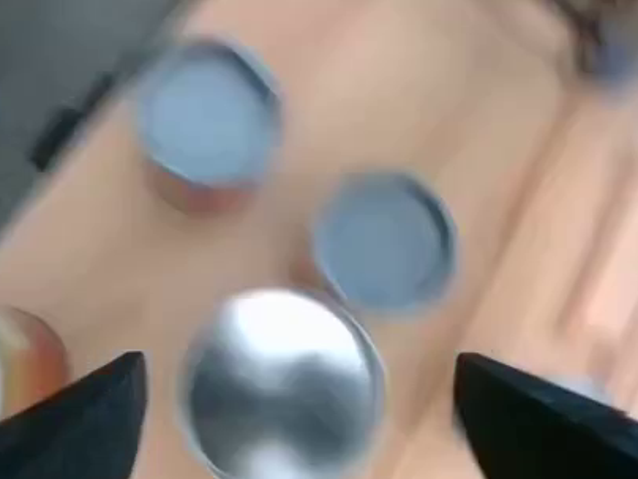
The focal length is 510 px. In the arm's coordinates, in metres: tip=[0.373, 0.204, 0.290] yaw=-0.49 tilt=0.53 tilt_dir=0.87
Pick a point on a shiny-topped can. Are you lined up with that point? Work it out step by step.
Shiny-topped can: pixel (281, 389)
Where the gripper would land: (267, 368)
Gap right in the picture ≈ 0.006 m
Gap up in the picture ≈ -0.006 m
Picture right, in the arm's axes = (cos(yaw), sin(yaw)) = (cos(-0.49), sin(-0.49)) = (0.882, -0.471)
Picture up, in the arm's axes = (-sin(yaw), cos(yaw)) = (0.471, 0.882)
Move = gap right * picture right + gap up * picture up = 0.006 * (0.882, -0.471) + (-0.006) * (0.471, 0.882) = (0.002, -0.008) m
New position = tip + move = (0.373, 0.204) + (0.002, -0.008) = (0.375, 0.196) m
Length of the move = sqrt(0.002^2 + (-0.008)^2) = 0.008 m
Lined up (within 0.02 m)? 0.008 < 0.02, so yes
